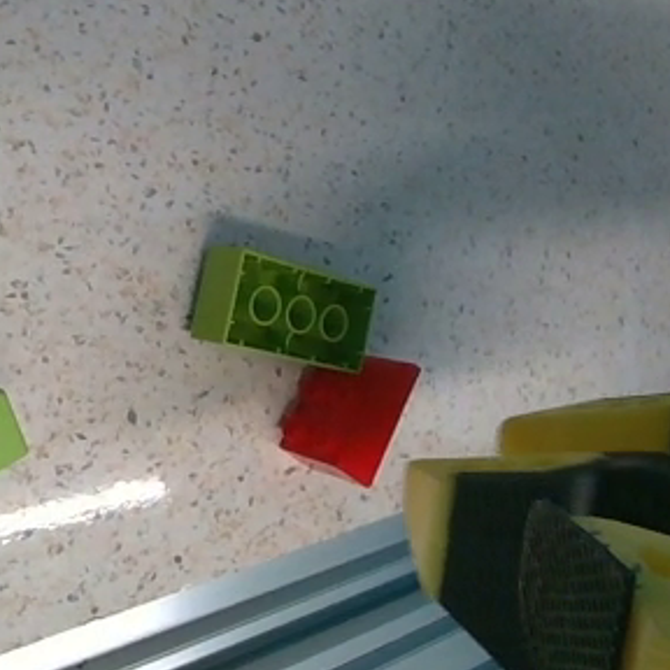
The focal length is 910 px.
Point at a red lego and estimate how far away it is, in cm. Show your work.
Location: (340, 419)
Opposite edges: (321, 465), (368, 356)
Apparent span = √((368 - 321)² + (465 - 356)²) = 119 px
Real span ≈ 4.2 cm
Distance = focal length × real span / apparent span = 910 × 4.2 / 119 = 32.1 cm
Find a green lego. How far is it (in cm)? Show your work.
Location: (264, 303)
Opposite edges: (274, 353), (293, 267)
Apparent span = √((293 - 274)² + (353 - 267)²) = 88 px
Real span ≈ 3.0 cm
Distance = focal length × real span / apparent span = 910 × 3.0 / 88 = 31.0 cm
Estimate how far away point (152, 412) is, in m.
0.30
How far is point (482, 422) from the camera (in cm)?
40.2
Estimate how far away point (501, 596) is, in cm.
22.8
